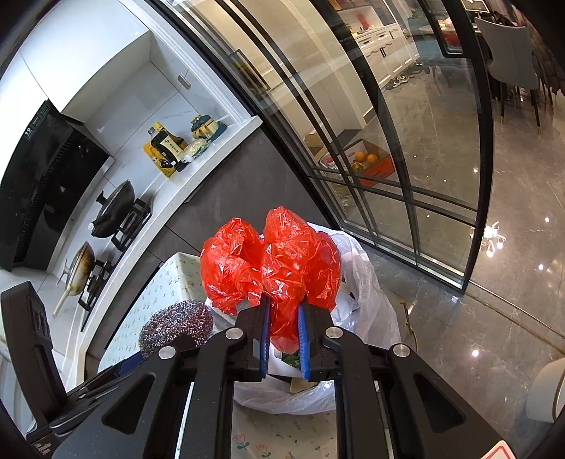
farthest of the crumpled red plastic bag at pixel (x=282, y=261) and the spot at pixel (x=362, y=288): the spot at pixel (x=362, y=288)
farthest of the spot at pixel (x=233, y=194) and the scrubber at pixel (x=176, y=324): the spot at pixel (x=233, y=194)
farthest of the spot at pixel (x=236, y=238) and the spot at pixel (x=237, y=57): the spot at pixel (x=237, y=57)
